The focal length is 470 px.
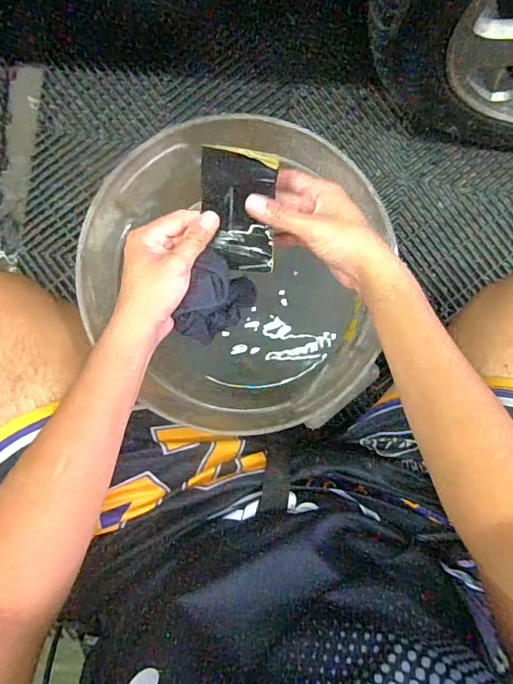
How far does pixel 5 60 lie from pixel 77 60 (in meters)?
0.117

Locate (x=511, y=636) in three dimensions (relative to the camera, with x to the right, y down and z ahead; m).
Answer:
(0.160, 0.183, 0.290)

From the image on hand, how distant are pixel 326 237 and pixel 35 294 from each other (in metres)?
0.320

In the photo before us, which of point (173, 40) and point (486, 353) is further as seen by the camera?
point (173, 40)

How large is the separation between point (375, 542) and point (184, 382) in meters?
0.291

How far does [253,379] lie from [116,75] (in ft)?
1.773

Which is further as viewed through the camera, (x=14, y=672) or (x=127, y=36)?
(x=127, y=36)

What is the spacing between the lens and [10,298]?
498 mm

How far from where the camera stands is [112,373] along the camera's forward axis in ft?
1.351

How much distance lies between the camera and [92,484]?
1.286ft

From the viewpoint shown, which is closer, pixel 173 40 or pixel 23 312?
pixel 23 312

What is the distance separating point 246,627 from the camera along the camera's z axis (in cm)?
31.3

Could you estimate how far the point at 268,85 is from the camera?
73.3 centimetres

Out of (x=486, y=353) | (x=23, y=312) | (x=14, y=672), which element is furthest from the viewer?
(x=23, y=312)

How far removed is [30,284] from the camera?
524mm

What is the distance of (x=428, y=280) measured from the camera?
0.727m

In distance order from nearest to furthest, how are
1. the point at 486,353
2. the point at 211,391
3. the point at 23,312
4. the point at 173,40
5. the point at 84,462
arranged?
the point at 84,462 → the point at 486,353 → the point at 23,312 → the point at 211,391 → the point at 173,40

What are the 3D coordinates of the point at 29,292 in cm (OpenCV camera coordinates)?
(-24.0, -5.5, 51.4)

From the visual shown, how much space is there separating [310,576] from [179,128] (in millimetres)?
415

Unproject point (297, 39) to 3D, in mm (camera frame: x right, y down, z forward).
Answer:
(66, -475, 705)

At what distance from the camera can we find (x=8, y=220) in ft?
2.557

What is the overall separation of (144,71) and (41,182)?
24.4 centimetres

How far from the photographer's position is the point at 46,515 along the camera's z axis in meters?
0.362
